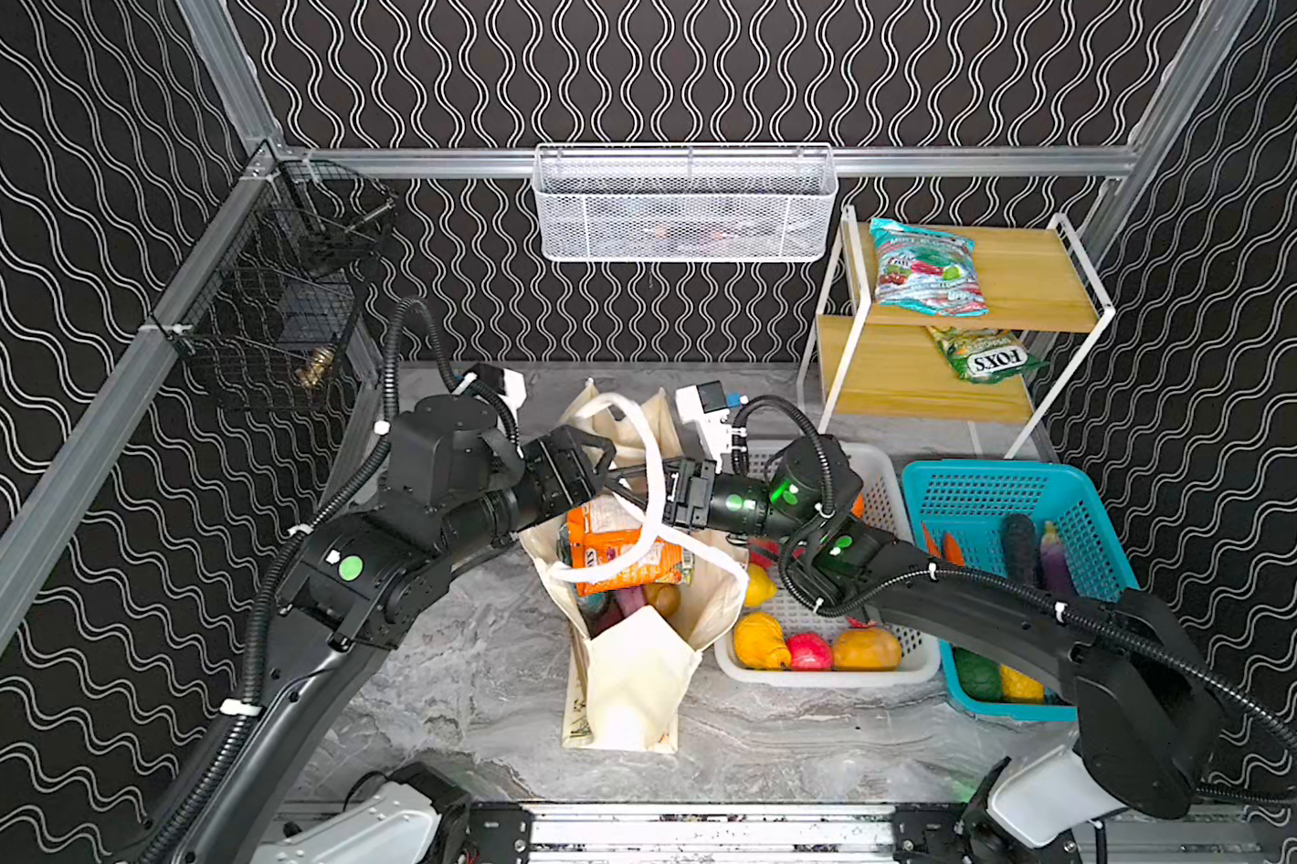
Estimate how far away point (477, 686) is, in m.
0.870
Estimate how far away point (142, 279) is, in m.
0.722
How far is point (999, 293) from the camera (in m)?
0.848
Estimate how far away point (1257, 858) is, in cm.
75.6
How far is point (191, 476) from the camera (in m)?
0.798
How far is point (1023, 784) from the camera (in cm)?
59.9
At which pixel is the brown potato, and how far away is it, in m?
(666, 596), 0.857 m
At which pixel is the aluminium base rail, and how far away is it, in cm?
(737, 848), 77.1 cm
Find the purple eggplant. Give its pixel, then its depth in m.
(1052, 549), 0.957 m
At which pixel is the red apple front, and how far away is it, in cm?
(808, 651), 83.2 cm
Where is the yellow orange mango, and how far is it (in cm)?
(854, 648), 84.3 cm
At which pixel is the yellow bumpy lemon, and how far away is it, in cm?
(760, 643), 84.5 cm
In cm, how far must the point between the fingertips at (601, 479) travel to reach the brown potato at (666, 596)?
26.1
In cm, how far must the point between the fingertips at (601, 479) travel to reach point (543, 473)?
10.8
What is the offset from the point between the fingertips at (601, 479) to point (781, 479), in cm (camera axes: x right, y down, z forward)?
16.0, -0.6, -7.9
